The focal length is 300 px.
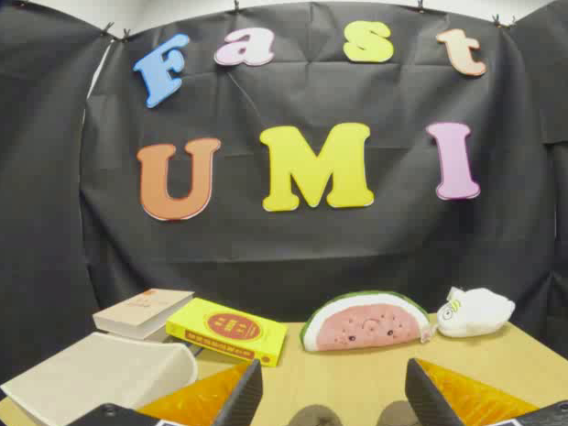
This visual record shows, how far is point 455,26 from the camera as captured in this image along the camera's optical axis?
0.897 meters

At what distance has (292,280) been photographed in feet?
3.072

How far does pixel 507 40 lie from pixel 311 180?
3.982 ft

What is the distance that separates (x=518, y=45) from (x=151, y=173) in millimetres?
1705

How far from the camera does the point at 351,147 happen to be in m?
0.942

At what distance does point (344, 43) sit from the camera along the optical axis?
973 mm

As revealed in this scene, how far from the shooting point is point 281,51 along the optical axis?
1.004 meters

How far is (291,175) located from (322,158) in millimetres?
119

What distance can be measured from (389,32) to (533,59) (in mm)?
645

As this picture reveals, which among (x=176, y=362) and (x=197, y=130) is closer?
(x=176, y=362)

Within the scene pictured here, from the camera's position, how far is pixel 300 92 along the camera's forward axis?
978 millimetres

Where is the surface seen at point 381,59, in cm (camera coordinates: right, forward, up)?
(33.8, 95.2, 69.5)

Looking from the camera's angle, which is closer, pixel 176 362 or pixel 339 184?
pixel 176 362

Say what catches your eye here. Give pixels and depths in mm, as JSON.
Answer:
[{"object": "black cloth wall", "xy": [316, 245], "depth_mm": 936}, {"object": "table", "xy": [553, 373], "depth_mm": 284}]

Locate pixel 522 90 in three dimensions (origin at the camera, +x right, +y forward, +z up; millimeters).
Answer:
(922, 802, 615)

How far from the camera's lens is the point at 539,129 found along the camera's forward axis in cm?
78.3

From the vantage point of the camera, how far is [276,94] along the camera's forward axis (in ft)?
3.245

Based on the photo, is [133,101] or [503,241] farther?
[133,101]
